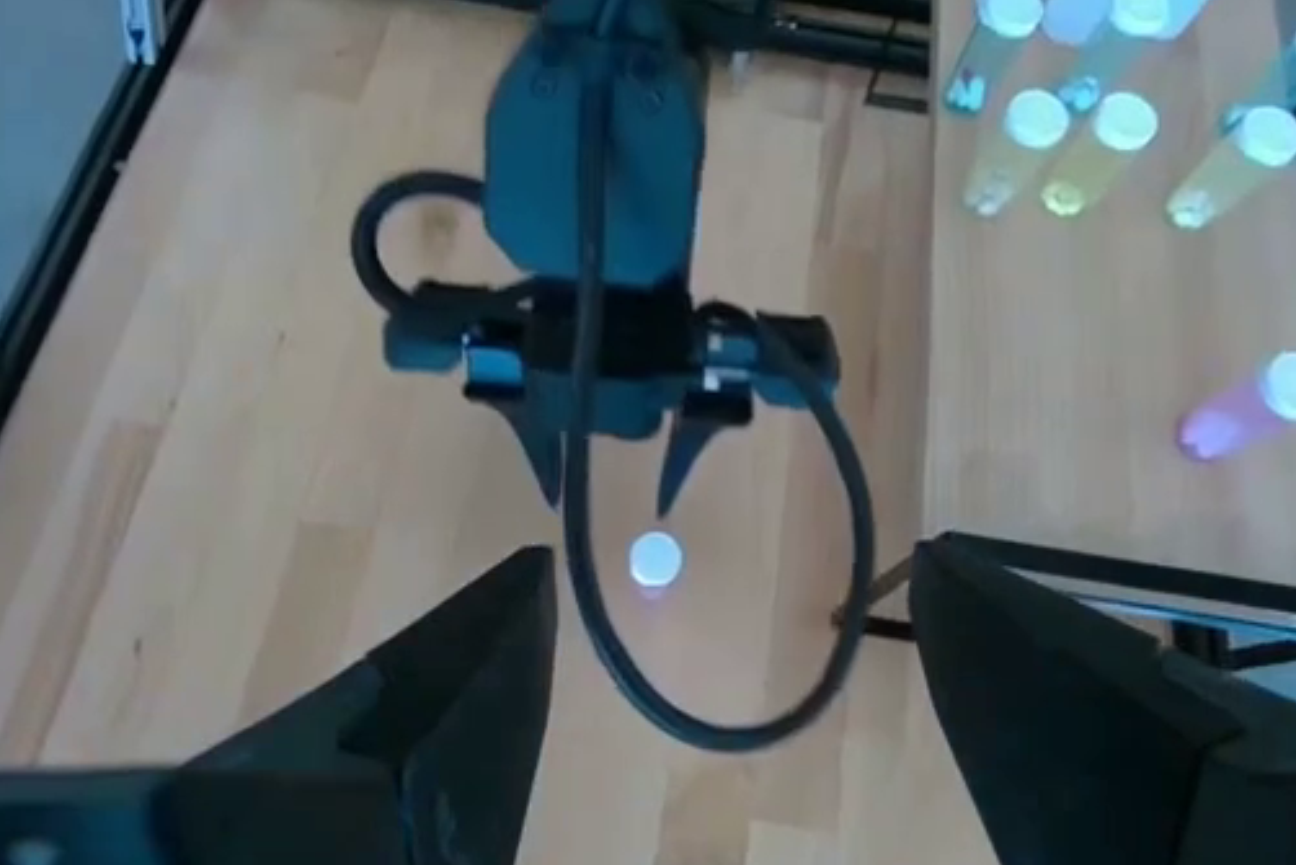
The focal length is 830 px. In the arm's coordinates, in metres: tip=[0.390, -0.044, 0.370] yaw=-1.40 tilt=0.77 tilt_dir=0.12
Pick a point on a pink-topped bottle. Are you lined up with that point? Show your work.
Pink-topped bottle: pixel (1289, 396)
Going straight down, the gripper lands at: (644, 752)
Gap right in the image ≈ 0.242 m
Gap up in the image ≈ 0.119 m
Image right, in the arm's axes = (cos(yaw), sin(yaw)) = (cos(-1.40), sin(-1.40)) = (0.170, -0.985)
Image up, in the arm's axes = (-sin(yaw), cos(yaw)) = (0.985, 0.170)
Move = gap right × image right + gap up × image up = 0.242 × (0.170, -0.985) + 0.119 × (0.985, 0.170) = (0.158, -0.218) m
Target = tip + move = (0.390, -0.044) + (0.158, -0.218) = (0.548, -0.262) m
Length of the move = √(0.158² + (-0.218)²) = 0.269 m
Lined up (within 0.02 m)? 0.269 ≥ 0.02, so no
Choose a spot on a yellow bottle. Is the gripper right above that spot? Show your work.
Yellow bottle: pixel (1253, 153)
Going straight down, the gripper lands at: (644, 752)
Gap right in the image ≈ 0.260 m
Gap up in the image ≈ 0.238 m
Image right, in the arm's axes = (cos(yaw), sin(yaw)) = (cos(-1.40), sin(-1.40)) = (0.170, -0.985)
Image up, in the arm's axes = (-sin(yaw), cos(yaw)) = (0.985, 0.170)
Move = gap right × image right + gap up × image up = 0.260 × (0.170, -0.985) + 0.238 × (0.985, 0.170) = (0.279, -0.216) m
Target = tip + move = (0.390, -0.044) + (0.279, -0.216) = (0.669, -0.260) m
Length of the move = √(0.279² + (-0.216)²) = 0.353 m
Lined up (within 0.02 m)? 0.353 ≥ 0.02, so no
